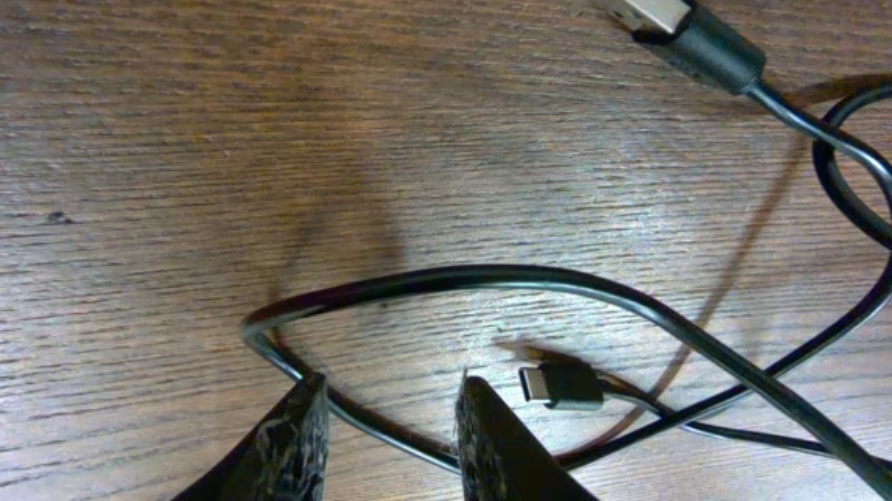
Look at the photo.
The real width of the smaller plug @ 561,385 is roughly 0.011 m.
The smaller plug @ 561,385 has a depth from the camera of 0.123 m.
